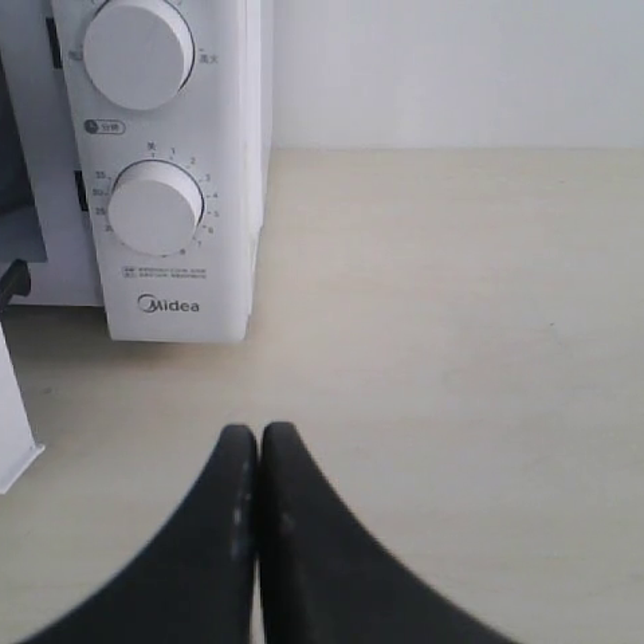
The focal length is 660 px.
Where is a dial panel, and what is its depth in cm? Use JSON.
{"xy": [156, 208], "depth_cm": 32.3}
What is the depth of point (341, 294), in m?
0.463
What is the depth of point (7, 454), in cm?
30.1
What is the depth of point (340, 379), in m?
0.393
